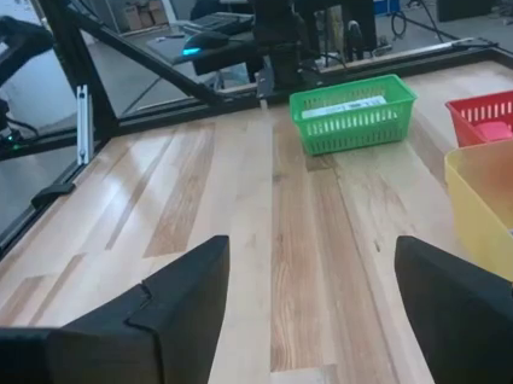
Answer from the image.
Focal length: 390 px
How about the green bin at pixel (x=349, y=115), does it exceed 7.1 centimeters across? True or false? Answer: True
